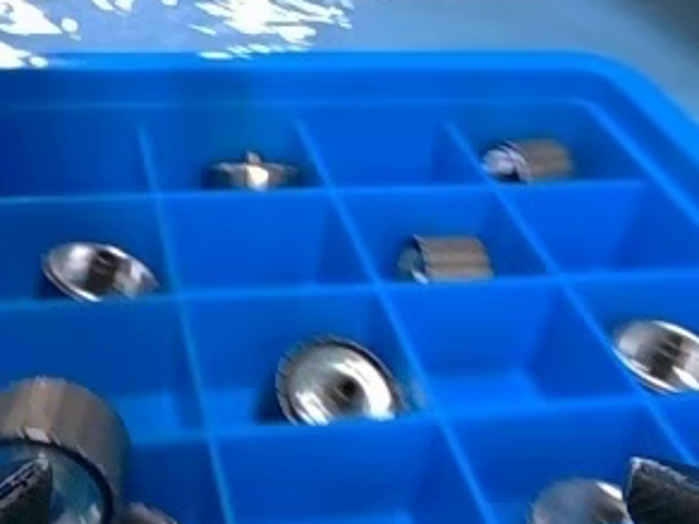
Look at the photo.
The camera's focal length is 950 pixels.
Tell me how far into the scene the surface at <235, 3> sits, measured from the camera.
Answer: roughly 52.9 centimetres
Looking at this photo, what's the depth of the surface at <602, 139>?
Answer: roughly 35.4 centimetres
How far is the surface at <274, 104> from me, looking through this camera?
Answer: roughly 33.3 centimetres
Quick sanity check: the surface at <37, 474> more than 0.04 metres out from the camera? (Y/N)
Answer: Y
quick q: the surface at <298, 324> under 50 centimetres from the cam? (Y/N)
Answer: Y
